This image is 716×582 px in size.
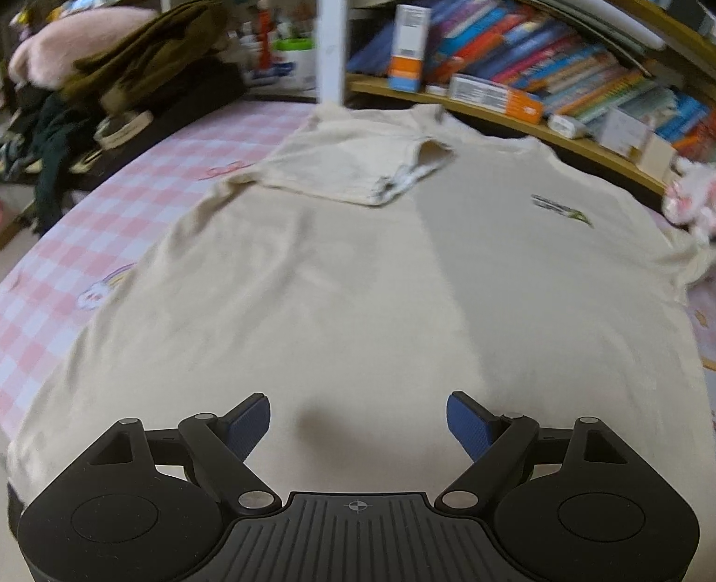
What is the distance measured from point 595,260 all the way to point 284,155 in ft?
1.093

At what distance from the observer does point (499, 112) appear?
0.452 meters

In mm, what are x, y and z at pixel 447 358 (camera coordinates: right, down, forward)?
(53, 40, 200)

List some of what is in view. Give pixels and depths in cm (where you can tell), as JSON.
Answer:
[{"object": "cream short-sleeved cotton T-shirt", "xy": [358, 282], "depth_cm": 23.9}, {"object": "pink checked bedspread", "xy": [55, 318]}, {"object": "pink-and-white checked cloth", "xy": [55, 291]}]

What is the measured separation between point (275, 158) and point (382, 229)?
0.490 ft

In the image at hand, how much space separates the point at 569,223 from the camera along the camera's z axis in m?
0.318

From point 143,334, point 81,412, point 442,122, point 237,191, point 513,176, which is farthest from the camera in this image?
point 442,122

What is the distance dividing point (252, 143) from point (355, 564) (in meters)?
0.443

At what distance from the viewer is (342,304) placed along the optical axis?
0.736 ft

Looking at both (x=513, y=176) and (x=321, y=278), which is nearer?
(x=321, y=278)

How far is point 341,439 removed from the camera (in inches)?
6.49

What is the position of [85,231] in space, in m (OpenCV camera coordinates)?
(-0.283, -0.067, 0.276)

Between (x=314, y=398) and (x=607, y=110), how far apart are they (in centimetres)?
60.6

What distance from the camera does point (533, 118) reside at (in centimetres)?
43.8

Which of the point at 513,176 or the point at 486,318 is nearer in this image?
the point at 486,318

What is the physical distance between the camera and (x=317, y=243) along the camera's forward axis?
0.264 metres

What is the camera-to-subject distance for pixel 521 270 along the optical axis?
0.258 metres

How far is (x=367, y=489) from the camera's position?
148 millimetres
